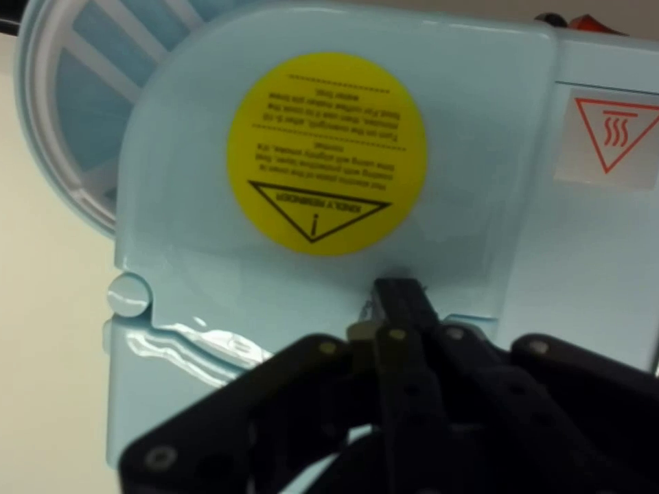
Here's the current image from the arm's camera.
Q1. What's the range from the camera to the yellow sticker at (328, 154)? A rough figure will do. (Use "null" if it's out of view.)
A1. about 163 mm

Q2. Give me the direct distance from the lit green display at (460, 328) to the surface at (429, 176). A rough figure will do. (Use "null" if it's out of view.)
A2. null

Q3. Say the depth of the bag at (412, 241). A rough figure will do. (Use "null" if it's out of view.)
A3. null

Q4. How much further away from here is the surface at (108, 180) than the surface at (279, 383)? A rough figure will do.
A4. about 77 mm

